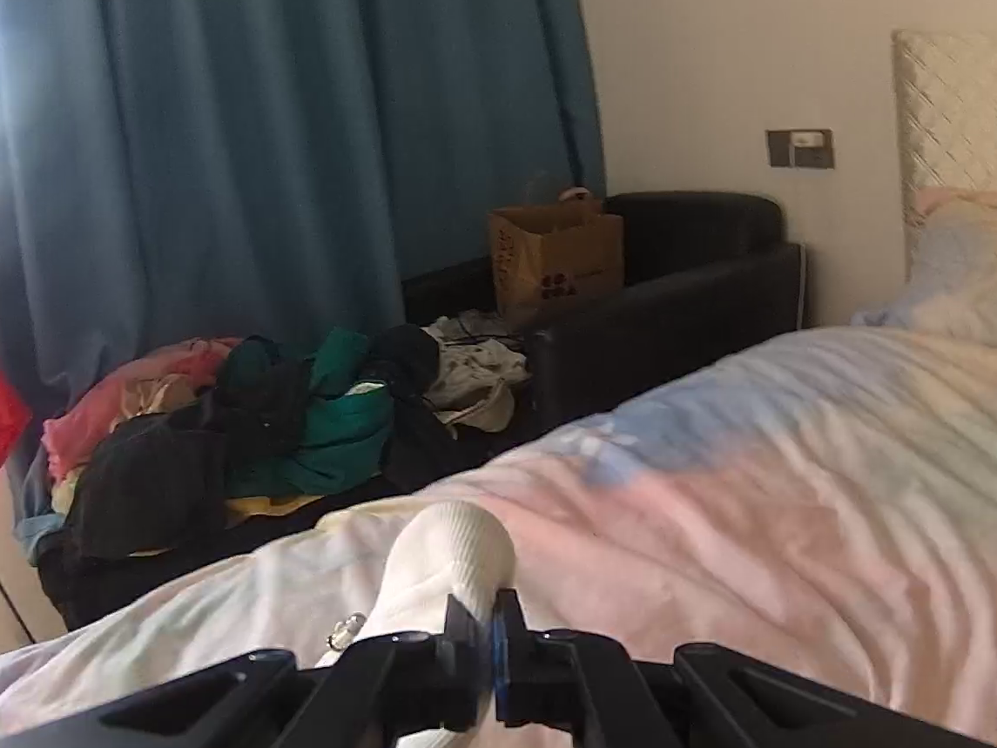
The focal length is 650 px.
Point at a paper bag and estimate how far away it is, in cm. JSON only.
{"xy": [559, 254], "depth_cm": 134.8}
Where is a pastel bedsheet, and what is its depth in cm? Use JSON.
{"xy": [926, 526], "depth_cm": 38.6}
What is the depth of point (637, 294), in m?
1.01
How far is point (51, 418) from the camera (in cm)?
107.1
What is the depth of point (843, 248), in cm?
114.0
